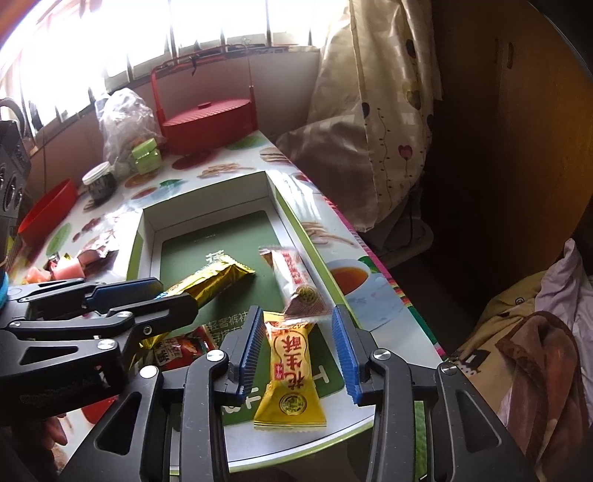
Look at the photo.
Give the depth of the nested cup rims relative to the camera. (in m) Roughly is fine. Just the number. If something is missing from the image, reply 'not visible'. not visible
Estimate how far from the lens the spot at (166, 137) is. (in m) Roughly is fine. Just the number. 0.39
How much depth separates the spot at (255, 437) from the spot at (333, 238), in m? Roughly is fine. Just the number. 0.11
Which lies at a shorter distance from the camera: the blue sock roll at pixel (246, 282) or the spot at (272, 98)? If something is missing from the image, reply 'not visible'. not visible
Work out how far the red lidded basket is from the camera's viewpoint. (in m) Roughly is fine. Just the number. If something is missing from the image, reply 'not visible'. 0.37
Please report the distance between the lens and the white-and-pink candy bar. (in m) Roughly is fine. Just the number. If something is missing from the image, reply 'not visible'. 0.15
